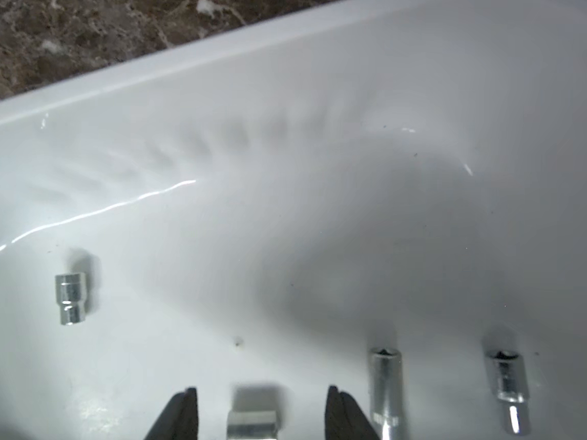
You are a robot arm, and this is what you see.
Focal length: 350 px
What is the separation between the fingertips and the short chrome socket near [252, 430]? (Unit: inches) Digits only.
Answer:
2.1
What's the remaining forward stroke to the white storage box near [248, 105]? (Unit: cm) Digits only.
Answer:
4.9
